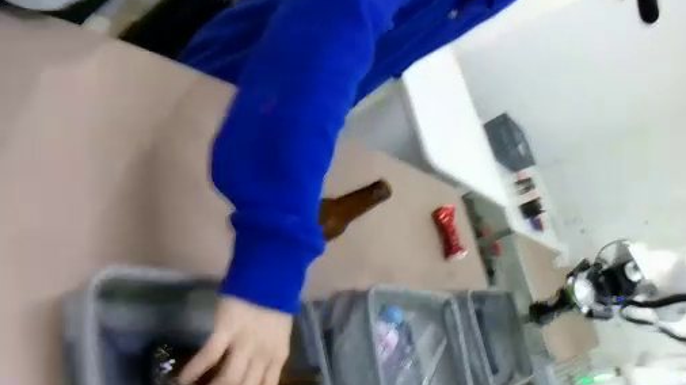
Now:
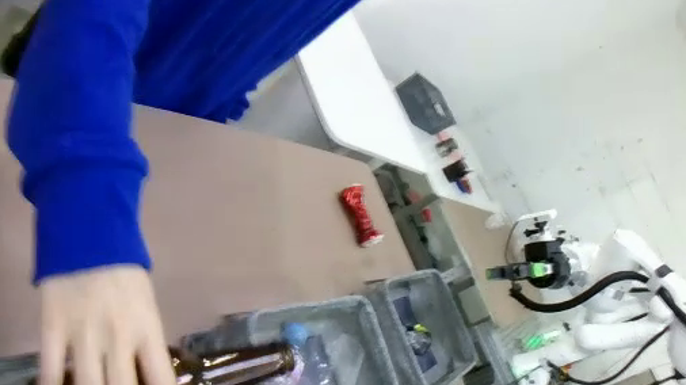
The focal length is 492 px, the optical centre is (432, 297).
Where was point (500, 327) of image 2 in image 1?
[556, 360]
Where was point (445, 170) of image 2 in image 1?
[521, 206]
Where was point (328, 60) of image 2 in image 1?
[432, 88]
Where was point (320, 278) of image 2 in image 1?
[412, 278]
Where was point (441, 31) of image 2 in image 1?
[530, 75]
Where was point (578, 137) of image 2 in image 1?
[648, 191]
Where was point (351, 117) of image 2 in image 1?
[446, 145]
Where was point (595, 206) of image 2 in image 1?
hidden
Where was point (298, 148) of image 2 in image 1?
[403, 165]
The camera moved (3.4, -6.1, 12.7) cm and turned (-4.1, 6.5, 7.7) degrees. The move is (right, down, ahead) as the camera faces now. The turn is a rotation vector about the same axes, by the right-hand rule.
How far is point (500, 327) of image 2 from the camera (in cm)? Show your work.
Same point in image 1: (556, 360)
Lens distortion: small
Corrected for the turn = (556, 360) rotated by (4.1, -6.5, -7.7) degrees = (502, 311)
Parallax in y = 311 - 327 = -16 px
Pixels from centre = 311 - 297 = 14 px
Depth = (focal length * move down - pixels from centre * move ahead) / parallax = (492 * (-6.1) - 14 * 12.7) / (-16) = (-3001.2 - 177.8) / (-16) = -3179 / (-16) = 198.7 cm
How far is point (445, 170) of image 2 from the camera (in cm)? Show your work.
Same point in image 1: (521, 206)
Lens distortion: small
Corrected for the turn = (521, 206) rotated by (4.1, -6.5, -7.7) degrees = (450, 163)
Parallax in y = 163 - 170 = -7 px, too small to triangulate
Estimated depth ≈ 209.3 cm
